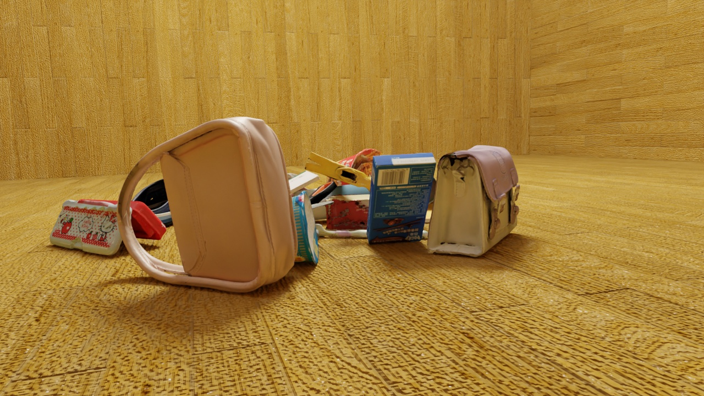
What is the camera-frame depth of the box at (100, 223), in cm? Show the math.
Edge pixels: (54, 225), (165, 230)
Physical size across the view ≈ 18.2 cm
Size in the image = √((165 - 54)² + (230 - 225)²) = 111 px
Focal length ≈ 500 px
Distance from the camera = focal length · physical size / size in the image = 500 · 18.2 / 111 = 82.0 cm
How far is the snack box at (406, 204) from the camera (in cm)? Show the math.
Edge pixels: (406, 153), (399, 241)
Physical size across the view ≈ 12.8 cm
Size in the image = √((406 - 399)² + (241 - 153)²) = 88 px
Distance from the camera = focal length · physical size / size in the image = 500 · 12.8 / 88 = 72.7 cm
